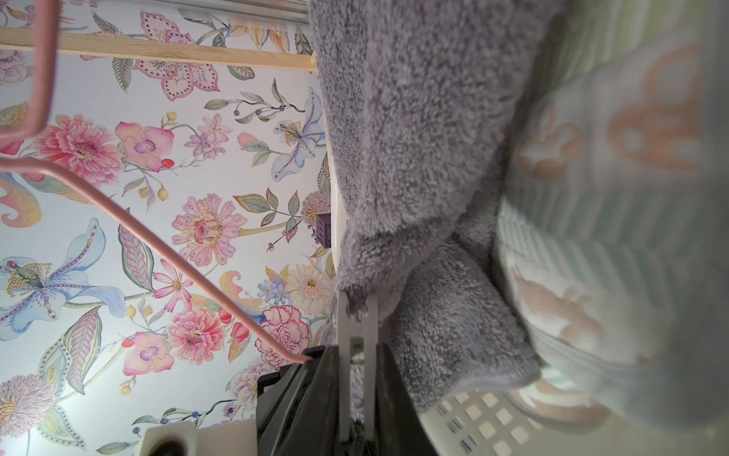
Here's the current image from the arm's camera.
Which one is farther, camera-wise: point (x=553, y=242) or point (x=534, y=351)?
(a) point (x=534, y=351)
(b) point (x=553, y=242)
=> (a)
What is the depth value of point (x=232, y=390)?
(a) 23.7 inches
(b) 41.7 inches
=> (a)
What is the distance between the camera and point (x=62, y=412)?
(a) 19.2 inches
(b) 10.0 inches
(c) 36.7 inches
(d) 5.2 inches
=> (a)
If I'm looking through this camera, how far away is point (x=254, y=241)?
(a) 24.4 inches
(b) 12.9 inches
=> (a)
Next, the distance between point (x=254, y=241) and point (x=232, y=390).
(a) 13.0 inches
(b) 8.3 inches
=> (a)
So how far away from us is point (x=193, y=199) in this picture?
(a) 10.6 inches
(b) 22.3 inches
=> (b)
